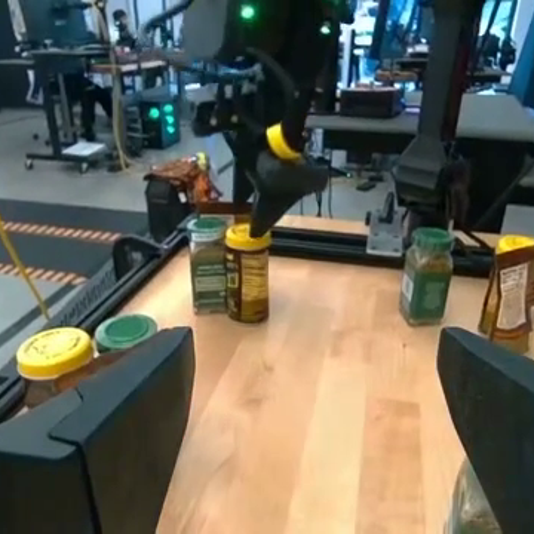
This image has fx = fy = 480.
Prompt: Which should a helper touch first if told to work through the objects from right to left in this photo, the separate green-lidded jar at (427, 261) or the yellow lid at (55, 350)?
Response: The separate green-lidded jar.

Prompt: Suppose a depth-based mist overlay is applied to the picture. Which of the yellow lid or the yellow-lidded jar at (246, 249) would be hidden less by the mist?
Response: The yellow lid.

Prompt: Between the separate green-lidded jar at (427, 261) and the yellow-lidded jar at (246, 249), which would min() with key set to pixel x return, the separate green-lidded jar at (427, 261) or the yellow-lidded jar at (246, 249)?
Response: The yellow-lidded jar.

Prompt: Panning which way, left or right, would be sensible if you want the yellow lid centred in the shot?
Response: Left.

